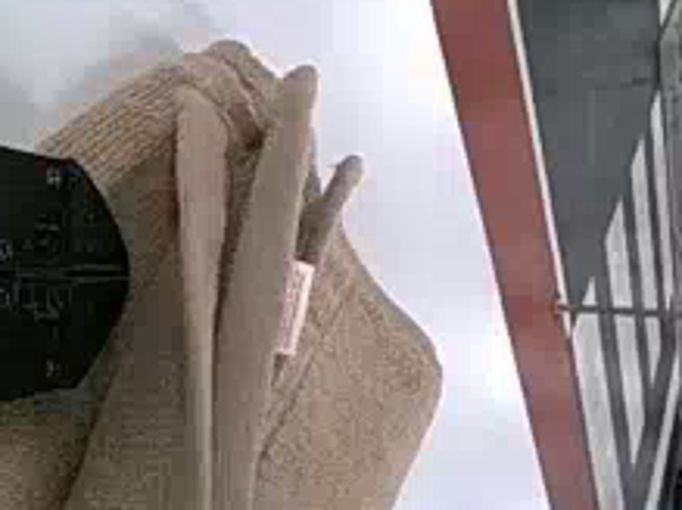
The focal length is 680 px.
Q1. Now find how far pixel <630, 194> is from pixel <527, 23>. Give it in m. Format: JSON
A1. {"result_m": 2.57}

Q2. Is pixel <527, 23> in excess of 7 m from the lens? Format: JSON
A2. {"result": false}

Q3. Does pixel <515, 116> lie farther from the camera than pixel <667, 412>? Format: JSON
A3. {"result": false}

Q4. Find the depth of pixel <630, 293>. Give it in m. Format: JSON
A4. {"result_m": 5.23}

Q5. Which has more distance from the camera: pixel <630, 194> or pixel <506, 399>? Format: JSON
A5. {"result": "pixel <630, 194>"}

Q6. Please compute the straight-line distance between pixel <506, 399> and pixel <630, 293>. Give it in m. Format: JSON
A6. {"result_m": 5.18}

